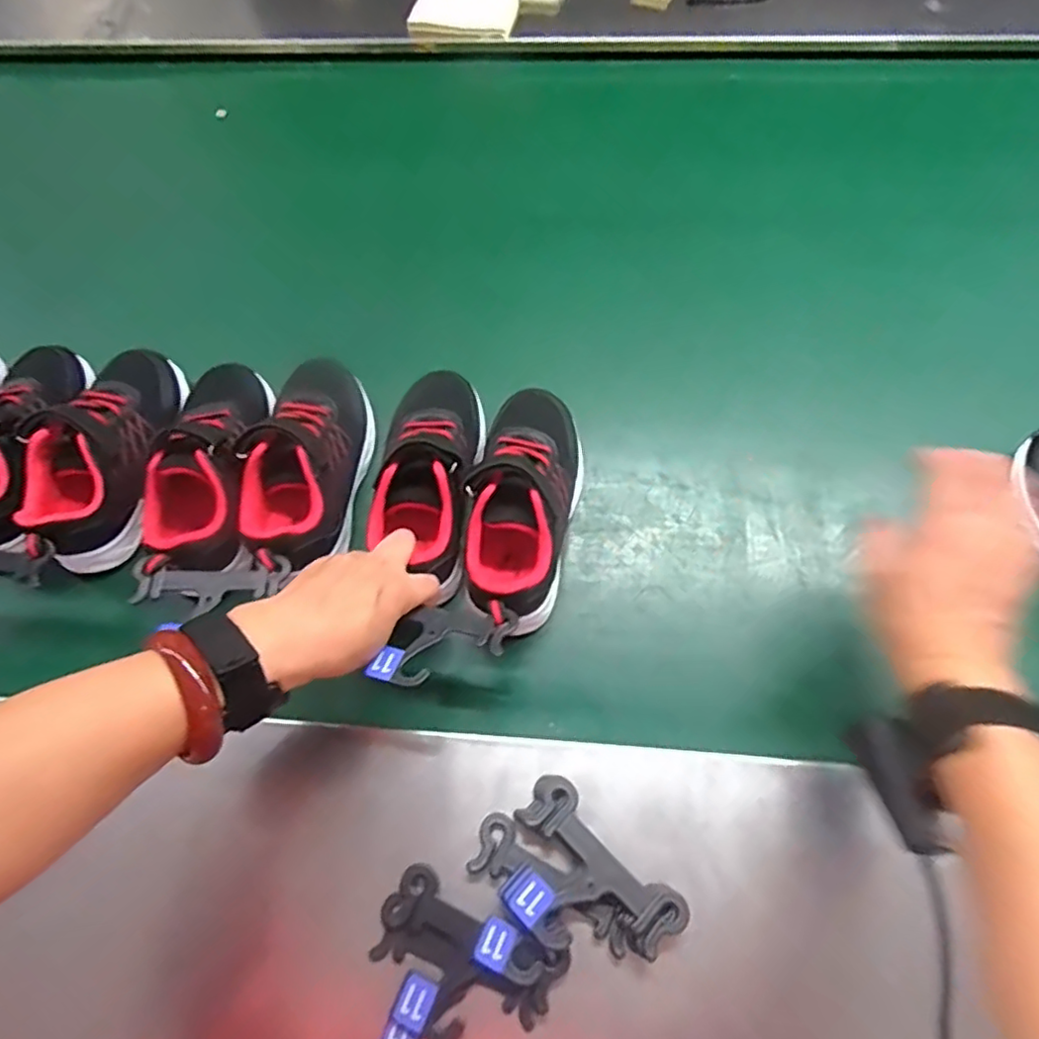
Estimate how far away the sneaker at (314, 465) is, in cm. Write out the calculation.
Opposite edges: (330, 359), (270, 571)
Real size across the view ≈ 17.3 cm
Size in pixels = √((330 − 270)² + (571 − 359)²) = 220 px
Focal length ≈ 640 px
Distance from the camera = focal length × real size / size in pixels = 640 × 17.3 / 220 = 50.3 cm
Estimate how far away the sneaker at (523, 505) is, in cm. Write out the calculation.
Opposite edges: (551, 393), (492, 652)
Real size across the view ≈ 20.0 cm
Size in pixels = √((551 − 492)² + (652 − 393)²) = 266 px
Distance from the camera = focal length × real size / size in pixels = 640 × 20.0 / 266 = 48.1 cm
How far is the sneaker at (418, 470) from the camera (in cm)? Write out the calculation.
Opposite edges: (449, 371), (412, 571)
Real size across the view ≈ 15.7 cm
Size in pixels = √((449 − 412)² + (571 − 371)²) = 203 px
Distance from the camera = focal length × real size / size in pixels = 640 × 15.7 / 203 = 49.5 cm
